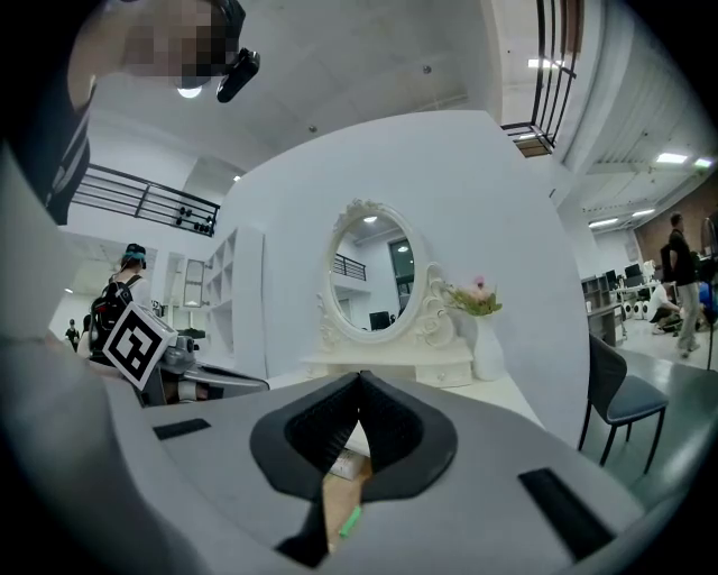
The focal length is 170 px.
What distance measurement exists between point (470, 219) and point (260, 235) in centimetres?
153.4

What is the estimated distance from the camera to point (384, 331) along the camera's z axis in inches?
26.88

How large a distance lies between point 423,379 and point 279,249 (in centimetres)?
123.7

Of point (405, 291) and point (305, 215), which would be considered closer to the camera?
point (405, 291)

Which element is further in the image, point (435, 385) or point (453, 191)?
point (453, 191)

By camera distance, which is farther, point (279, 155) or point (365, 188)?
point (279, 155)

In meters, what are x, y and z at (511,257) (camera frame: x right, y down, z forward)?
(0.561, -0.115, 0.502)

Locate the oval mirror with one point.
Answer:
[371, 270]

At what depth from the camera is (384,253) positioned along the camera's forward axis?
78.3 cm

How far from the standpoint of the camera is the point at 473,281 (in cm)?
51.0

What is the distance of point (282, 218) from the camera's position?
4.137 feet

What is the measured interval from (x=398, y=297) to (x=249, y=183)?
8.483ft

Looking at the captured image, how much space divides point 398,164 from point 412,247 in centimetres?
51.1

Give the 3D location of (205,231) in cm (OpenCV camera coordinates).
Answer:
(-326.9, -120.4, 277.3)

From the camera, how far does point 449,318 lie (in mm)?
558

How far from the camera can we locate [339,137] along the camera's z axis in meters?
1.075

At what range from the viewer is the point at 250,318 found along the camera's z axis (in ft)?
3.745

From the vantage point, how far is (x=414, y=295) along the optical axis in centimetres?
62.9
